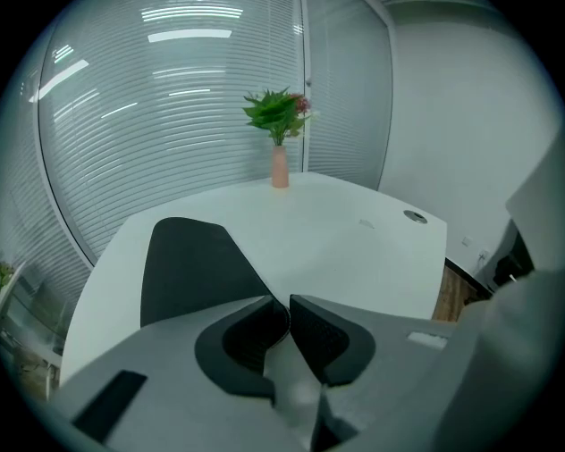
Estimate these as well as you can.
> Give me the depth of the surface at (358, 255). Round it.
18 cm.
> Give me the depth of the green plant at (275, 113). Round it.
27 cm.
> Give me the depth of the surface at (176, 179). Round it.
40 cm.
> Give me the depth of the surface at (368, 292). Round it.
13 cm.
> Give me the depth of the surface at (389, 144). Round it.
104 cm.
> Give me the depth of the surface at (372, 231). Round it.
23 cm.
